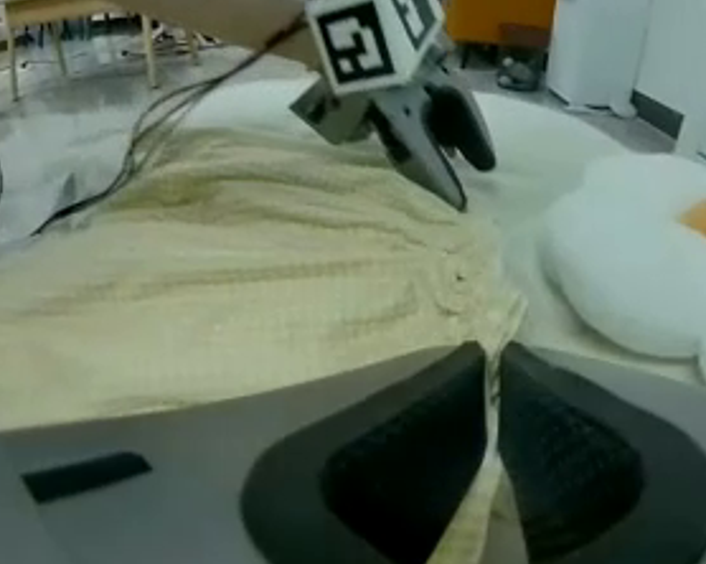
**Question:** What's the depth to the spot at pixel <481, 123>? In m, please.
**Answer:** 0.323 m.

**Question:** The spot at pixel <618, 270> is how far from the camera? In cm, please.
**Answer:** 18.6 cm.

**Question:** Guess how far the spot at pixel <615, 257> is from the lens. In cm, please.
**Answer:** 19.3 cm.

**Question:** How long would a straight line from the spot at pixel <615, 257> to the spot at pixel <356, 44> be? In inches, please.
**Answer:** 8.5 in.

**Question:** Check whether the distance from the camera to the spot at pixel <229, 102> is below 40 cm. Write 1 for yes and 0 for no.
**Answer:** 0

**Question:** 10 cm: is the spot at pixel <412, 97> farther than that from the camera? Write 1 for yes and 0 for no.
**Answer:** 1

